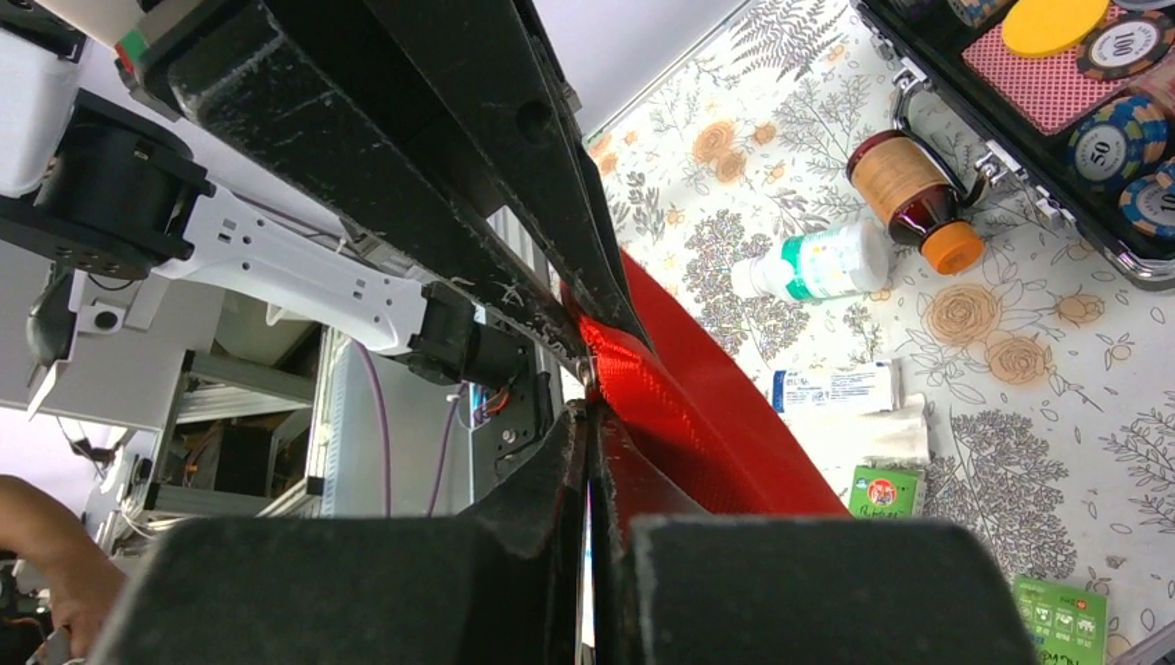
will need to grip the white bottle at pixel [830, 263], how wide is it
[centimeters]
About 4.2 cm.
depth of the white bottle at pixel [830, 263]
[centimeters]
About 38.2 cm.
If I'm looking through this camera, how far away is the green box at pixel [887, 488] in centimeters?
About 34.2 cm.
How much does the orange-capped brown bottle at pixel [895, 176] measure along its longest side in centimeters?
About 10.2 cm.
